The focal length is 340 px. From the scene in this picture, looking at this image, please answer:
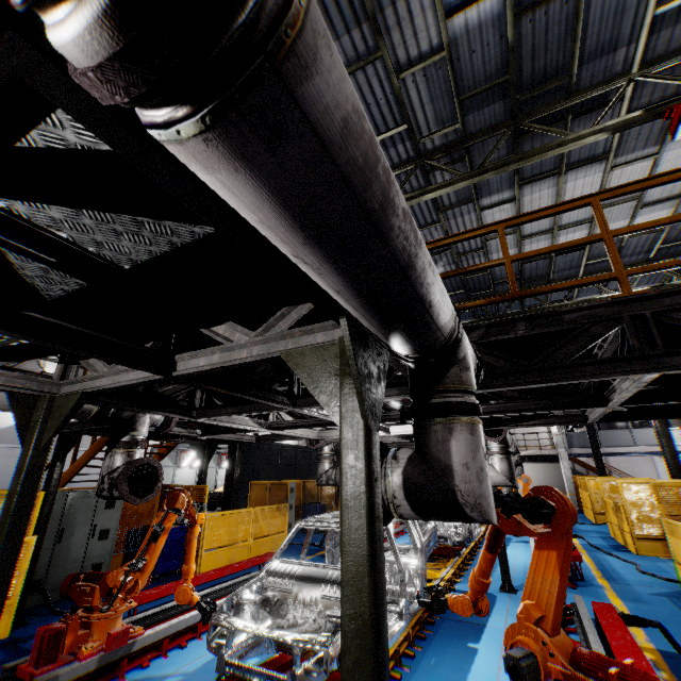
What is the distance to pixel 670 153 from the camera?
7.66m

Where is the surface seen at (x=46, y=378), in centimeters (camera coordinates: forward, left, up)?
(396, 342, -44)

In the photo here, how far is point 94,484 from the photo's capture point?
21.6m

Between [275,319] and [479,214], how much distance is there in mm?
8479

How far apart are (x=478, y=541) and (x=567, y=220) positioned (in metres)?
11.8

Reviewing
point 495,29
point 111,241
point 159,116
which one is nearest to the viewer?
point 159,116

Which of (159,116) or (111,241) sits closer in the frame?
(159,116)

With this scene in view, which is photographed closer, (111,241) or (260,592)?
(111,241)

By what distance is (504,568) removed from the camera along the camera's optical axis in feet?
25.8

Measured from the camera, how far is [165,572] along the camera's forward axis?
31.0ft

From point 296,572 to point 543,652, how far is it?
305 centimetres

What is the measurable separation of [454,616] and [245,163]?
8.33 meters

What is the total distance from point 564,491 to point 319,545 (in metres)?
25.2

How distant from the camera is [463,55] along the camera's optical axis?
5828mm

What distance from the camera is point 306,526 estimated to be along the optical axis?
17.9 ft

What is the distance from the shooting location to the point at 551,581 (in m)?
2.95

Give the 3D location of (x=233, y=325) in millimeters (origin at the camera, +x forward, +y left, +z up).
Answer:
(2994, 940, 136)

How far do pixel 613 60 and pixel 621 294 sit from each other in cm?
534

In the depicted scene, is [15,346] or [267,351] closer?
[267,351]

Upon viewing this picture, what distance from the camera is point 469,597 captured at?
3350 millimetres

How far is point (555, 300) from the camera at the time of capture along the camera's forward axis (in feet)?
46.5

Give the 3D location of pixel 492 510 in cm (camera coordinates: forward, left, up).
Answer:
(218, -97, -109)

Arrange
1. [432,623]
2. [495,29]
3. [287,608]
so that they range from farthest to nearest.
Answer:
[432,623] > [495,29] > [287,608]
